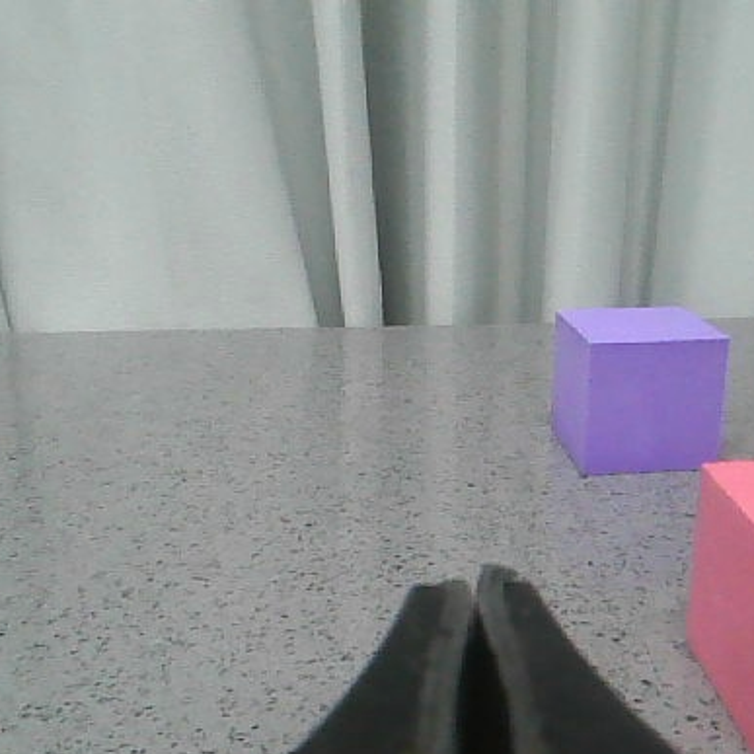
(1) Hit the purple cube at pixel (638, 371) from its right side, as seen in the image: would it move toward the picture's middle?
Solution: yes
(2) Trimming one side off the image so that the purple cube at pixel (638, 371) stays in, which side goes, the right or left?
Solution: left
